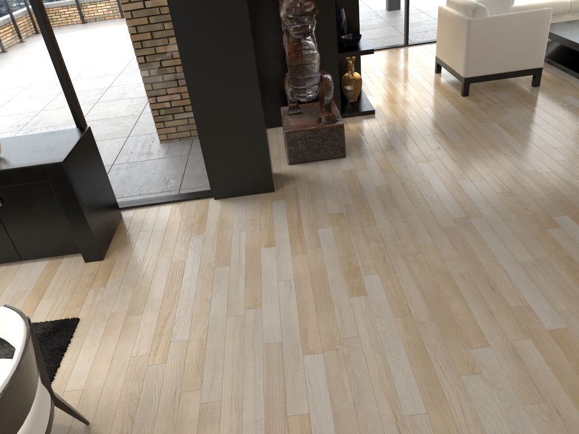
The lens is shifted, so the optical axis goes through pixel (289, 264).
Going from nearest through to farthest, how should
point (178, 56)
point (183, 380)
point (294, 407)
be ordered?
point (294, 407), point (183, 380), point (178, 56)

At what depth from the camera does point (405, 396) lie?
87.5 inches

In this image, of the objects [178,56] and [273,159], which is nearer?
[178,56]

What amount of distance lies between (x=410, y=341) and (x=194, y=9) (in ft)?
8.08

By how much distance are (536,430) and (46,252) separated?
316 cm

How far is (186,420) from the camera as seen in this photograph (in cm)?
226

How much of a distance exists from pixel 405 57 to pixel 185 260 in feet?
16.3

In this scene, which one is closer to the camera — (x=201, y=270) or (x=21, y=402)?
(x=21, y=402)

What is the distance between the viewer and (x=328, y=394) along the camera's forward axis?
2284 millimetres

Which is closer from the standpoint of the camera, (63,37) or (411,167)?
(63,37)

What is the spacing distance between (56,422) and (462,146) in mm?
3658

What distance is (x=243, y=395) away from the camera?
92.0 inches

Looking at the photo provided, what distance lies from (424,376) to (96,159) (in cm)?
268

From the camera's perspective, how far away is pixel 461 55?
16.8 ft

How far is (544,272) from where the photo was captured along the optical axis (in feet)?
9.19

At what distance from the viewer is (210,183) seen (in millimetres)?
3966

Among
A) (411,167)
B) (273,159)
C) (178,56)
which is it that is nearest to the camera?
(178,56)

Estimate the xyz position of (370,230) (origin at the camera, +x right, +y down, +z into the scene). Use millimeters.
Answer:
(546, -229, 3360)

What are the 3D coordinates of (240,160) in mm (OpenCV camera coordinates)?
(-378, -796, 3818)

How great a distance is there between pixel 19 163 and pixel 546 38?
16.1 feet

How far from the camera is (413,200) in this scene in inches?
143

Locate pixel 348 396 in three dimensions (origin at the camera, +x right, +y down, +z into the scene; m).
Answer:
(0.27, 0.60, 2.26)

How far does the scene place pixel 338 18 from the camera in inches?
198
